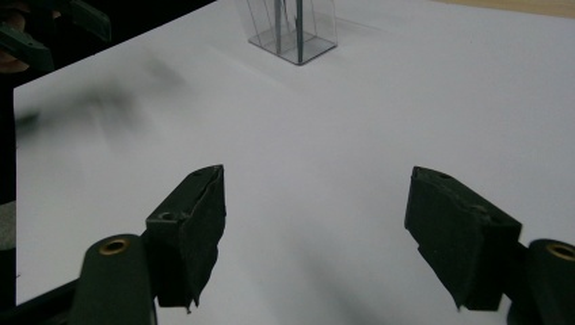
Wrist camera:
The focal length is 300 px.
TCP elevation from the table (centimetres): 7.5
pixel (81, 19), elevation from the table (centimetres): 9.6
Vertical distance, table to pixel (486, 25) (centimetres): 0.0
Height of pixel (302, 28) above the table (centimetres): 3.9
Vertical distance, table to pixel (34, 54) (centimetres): 9.5
